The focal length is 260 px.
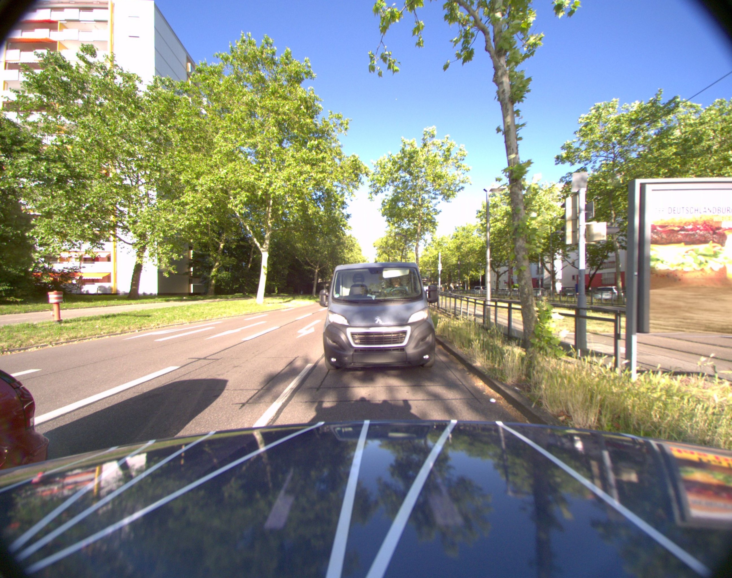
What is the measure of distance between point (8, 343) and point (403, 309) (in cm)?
1167

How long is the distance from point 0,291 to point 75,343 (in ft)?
31.4

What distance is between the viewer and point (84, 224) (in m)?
14.8

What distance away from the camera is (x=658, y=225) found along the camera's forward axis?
3.18m

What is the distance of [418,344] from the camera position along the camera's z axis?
4149 millimetres

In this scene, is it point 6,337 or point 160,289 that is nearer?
point 6,337

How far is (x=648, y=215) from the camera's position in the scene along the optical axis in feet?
10.3

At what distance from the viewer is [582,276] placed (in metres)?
5.50

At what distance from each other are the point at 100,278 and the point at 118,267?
3874mm

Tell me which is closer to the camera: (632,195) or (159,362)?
(632,195)

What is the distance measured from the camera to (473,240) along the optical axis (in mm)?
43397

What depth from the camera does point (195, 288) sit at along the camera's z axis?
4255cm

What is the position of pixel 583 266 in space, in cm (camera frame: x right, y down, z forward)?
(460, -53, 549)

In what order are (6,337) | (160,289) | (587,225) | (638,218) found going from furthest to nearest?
1. (160,289)
2. (6,337)
3. (587,225)
4. (638,218)

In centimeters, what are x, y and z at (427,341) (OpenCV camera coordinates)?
(100, 82, 430)

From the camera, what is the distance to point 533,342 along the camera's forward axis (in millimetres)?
4109

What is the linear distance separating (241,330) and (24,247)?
14.4 meters

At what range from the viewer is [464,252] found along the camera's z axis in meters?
41.8

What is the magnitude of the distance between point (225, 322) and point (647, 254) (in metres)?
16.1

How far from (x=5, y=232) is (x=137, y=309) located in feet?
22.6

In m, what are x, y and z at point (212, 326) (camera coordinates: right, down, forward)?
(-7.76, 1.72, 12.88)

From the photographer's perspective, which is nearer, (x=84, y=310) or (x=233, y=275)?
(x=84, y=310)

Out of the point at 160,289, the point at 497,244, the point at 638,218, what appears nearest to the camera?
the point at 638,218
